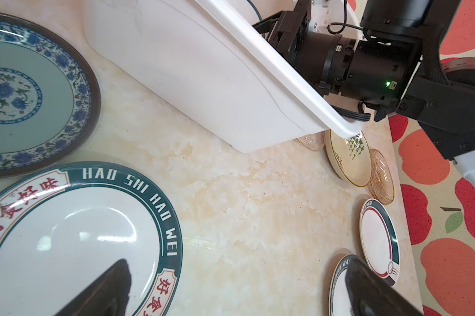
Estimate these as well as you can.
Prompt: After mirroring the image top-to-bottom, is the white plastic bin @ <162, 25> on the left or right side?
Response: left

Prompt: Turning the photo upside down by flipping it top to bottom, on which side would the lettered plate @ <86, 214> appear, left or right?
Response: left

